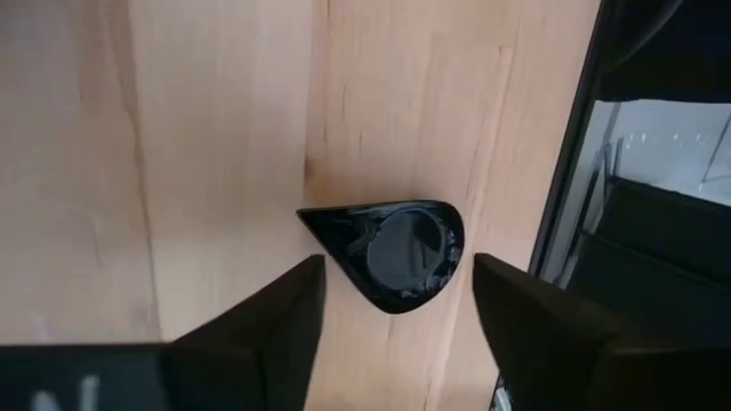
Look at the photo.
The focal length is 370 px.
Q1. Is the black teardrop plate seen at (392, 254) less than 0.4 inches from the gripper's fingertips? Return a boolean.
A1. False

